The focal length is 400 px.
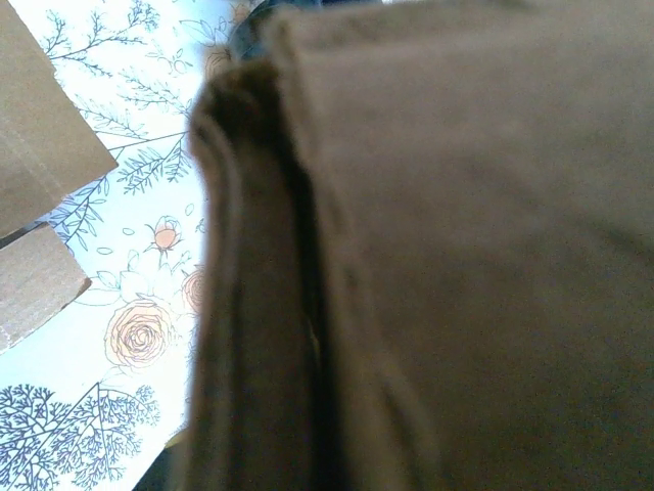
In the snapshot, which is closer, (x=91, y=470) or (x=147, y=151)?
(x=91, y=470)

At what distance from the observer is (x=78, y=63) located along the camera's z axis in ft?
0.63

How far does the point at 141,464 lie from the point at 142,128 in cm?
17.5

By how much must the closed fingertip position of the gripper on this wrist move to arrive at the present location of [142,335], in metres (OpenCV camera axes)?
(-0.099, 0.012, 0.111)

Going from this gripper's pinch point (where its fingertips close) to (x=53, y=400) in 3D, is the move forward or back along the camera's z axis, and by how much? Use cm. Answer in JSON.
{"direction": "forward", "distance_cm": 7.7}

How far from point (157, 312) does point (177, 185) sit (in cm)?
7.3

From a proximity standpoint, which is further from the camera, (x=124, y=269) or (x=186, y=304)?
(x=186, y=304)

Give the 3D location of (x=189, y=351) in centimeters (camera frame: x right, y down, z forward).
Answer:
(-8.0, 6.0, 22.5)

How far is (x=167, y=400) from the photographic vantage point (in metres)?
0.21

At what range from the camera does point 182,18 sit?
24.4 centimetres

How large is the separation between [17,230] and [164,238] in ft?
0.22

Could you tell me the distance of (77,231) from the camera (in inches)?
7.31

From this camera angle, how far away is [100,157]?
19.3 cm

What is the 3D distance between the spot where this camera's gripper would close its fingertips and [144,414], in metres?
0.15

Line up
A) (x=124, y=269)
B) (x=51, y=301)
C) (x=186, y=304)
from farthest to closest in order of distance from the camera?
(x=186, y=304) → (x=124, y=269) → (x=51, y=301)

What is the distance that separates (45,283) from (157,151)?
0.296 ft

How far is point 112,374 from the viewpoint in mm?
191

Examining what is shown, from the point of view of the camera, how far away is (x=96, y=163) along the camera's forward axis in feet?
0.62

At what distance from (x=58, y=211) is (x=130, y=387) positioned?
91 mm

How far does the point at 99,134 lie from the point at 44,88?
2.8 centimetres

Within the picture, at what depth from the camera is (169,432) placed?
0.691 feet

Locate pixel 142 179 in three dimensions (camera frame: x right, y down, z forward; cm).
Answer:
(-10.1, -3.6, 21.4)

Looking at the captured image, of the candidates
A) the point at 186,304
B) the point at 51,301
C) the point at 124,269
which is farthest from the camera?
the point at 186,304

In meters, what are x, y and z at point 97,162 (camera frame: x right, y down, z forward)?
(-0.112, -0.040, 0.190)

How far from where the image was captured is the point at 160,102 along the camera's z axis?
227 mm

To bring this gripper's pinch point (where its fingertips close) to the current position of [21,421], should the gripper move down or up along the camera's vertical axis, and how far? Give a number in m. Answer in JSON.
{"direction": "down", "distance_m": 0.038}
